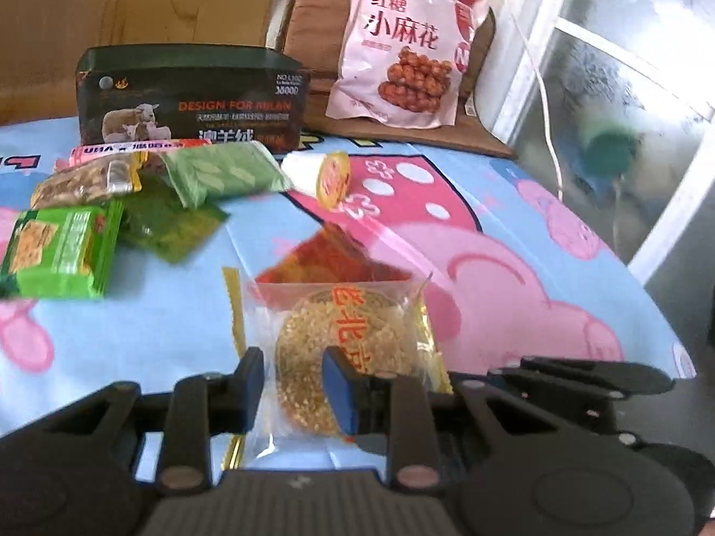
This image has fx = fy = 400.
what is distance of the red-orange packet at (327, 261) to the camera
24.9 centimetres
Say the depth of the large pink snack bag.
42.3 centimetres
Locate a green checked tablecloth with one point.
not found
